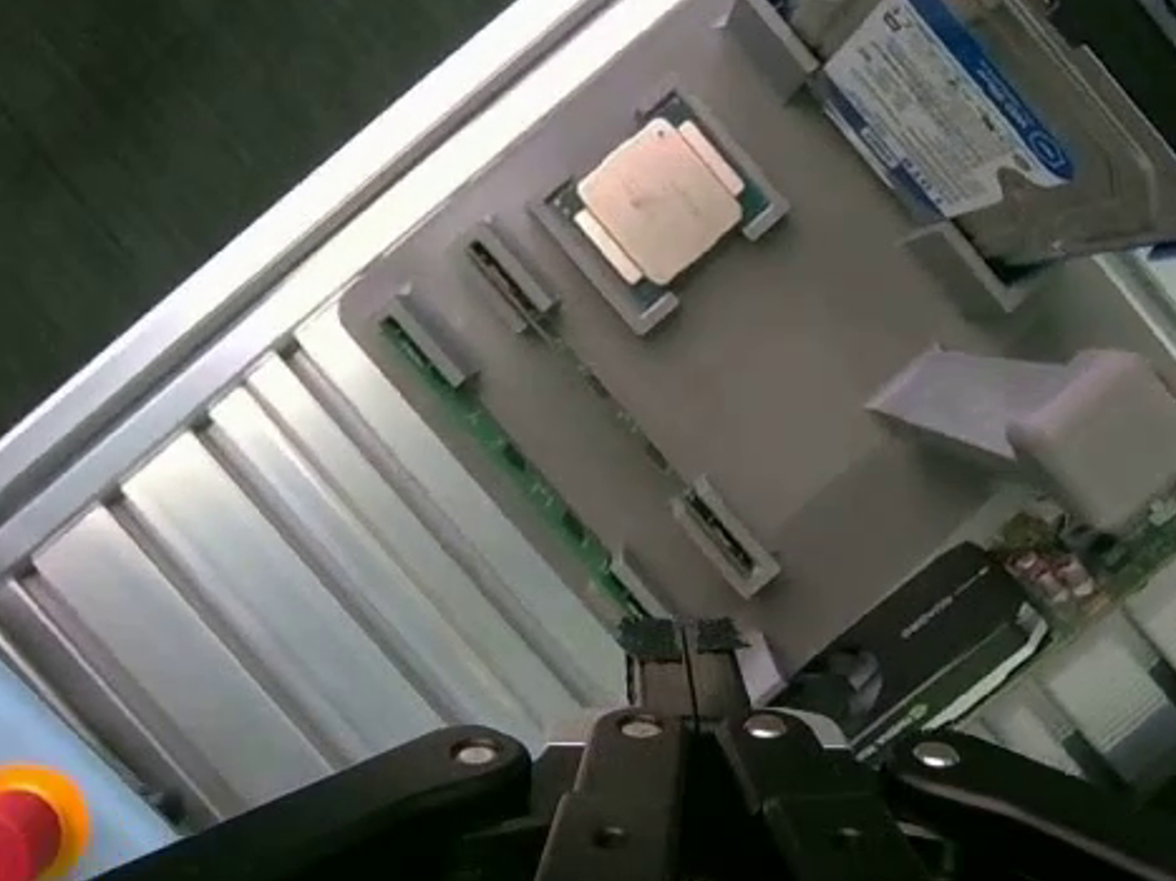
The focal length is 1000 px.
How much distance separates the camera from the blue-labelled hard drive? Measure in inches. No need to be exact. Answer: 10 in
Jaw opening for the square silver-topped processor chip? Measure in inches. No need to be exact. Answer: 2 in
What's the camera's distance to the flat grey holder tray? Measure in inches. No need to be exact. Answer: 13 in
